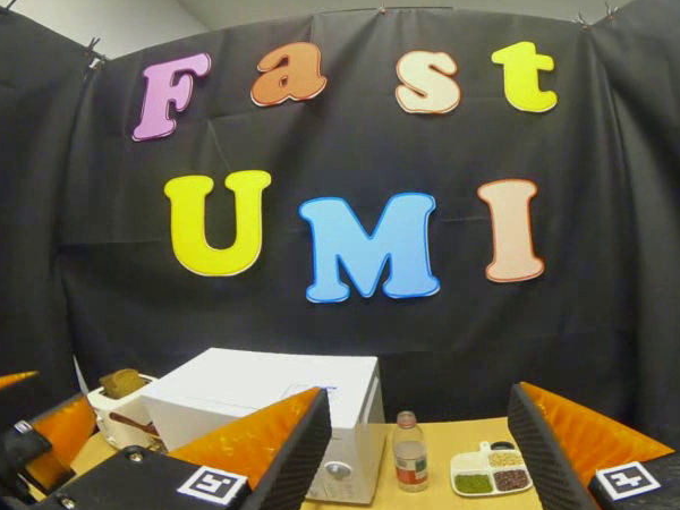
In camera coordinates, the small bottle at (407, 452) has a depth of 0.531 meters.
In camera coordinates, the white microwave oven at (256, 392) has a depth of 0.588 meters.
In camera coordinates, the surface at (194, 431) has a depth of 0.539 meters.
